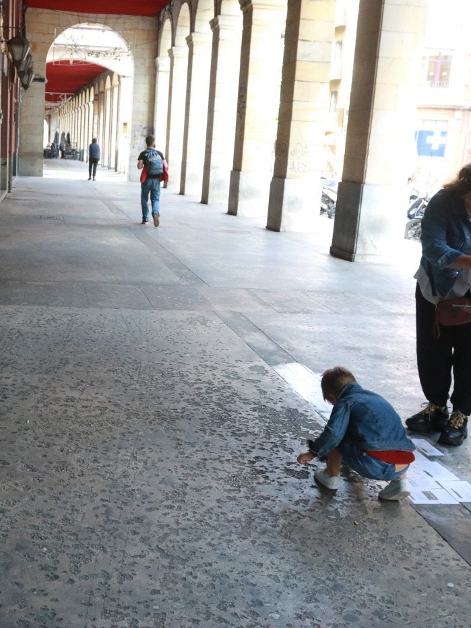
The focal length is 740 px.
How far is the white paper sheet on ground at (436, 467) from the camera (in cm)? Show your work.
Opposite edges: (415, 455), (460, 479)
Physical size ~ 26.1 cm
Apparent size = sqrt((460 - 415)**2 + (479 - 455)**2) = 51 px
Distance = focal length * physical size / apparent size = 740 * 26.1 / 51 = 378.7 cm
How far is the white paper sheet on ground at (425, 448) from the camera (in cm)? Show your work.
Opposite edges: (413, 437), (438, 456)
Physical size ~ 17.4 cm
Apparent size = sqrt((438 - 413)**2 + (456 - 437)**2) = 31 px
Distance = focal length * physical size / apparent size = 740 * 17.4 / 31 = 415.4 cm
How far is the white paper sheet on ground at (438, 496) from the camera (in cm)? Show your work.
Opposite edges: (411, 500), (458, 500)
Physical size ~ 21.9 cm
Apparent size = 458 - 411 = 47 px
Distance = focal length * physical size / apparent size = 740 * 21.9 / 47 = 344.8 cm
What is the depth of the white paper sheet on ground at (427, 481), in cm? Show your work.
Opposite edges: (409, 481), (441, 486)
Physical size ~ 15.8 cm
Apparent size = sqrt((441 - 409)**2 + (486 - 481)**2) = 32 px
Distance = focal length * physical size / apparent size = 740 * 15.8 / 32 = 365.4 cm
